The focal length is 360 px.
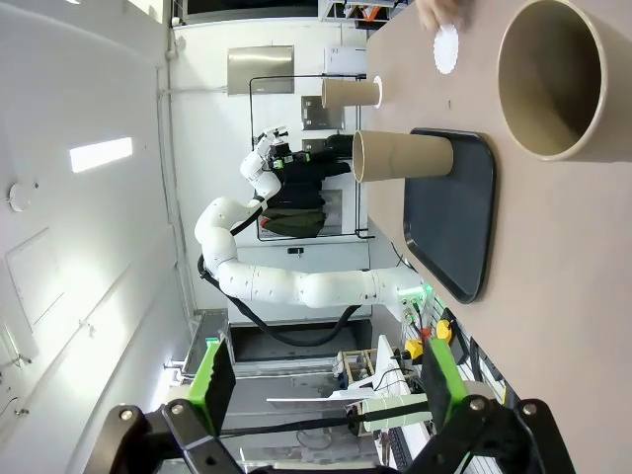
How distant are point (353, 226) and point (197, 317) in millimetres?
2562

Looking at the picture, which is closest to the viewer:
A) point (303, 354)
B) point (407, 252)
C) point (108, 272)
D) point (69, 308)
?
point (407, 252)

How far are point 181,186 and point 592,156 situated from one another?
450.3cm

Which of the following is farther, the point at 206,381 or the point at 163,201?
the point at 163,201

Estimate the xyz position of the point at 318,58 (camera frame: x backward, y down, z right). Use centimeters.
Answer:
(-379.0, -222.6, -1.2)

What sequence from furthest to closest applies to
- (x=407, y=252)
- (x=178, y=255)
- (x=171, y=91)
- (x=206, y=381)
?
(x=178, y=255)
(x=171, y=91)
(x=407, y=252)
(x=206, y=381)

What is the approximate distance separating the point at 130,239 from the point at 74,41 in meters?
1.79

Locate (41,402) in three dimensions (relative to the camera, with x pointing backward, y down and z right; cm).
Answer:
(-141.9, 84.7, -153.4)

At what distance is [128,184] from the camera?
2878 mm

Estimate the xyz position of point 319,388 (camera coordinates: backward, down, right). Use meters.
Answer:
(-3.894, 1.596, 0.000)

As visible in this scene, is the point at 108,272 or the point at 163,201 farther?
the point at 163,201

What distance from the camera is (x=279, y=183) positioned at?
1300 millimetres

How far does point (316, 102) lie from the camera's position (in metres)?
4.00

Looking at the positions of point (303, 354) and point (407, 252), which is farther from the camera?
point (303, 354)

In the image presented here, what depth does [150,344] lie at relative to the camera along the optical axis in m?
3.33

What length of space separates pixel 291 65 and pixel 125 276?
2907mm

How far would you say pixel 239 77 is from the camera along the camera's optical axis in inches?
147.85

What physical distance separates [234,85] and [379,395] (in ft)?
12.36

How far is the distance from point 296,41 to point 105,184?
267.8 centimetres

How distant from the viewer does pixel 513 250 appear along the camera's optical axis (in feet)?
1.36

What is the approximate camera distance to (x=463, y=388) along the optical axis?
0.10 metres

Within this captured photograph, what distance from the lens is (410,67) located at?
0.70 meters

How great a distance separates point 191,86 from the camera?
370.6cm
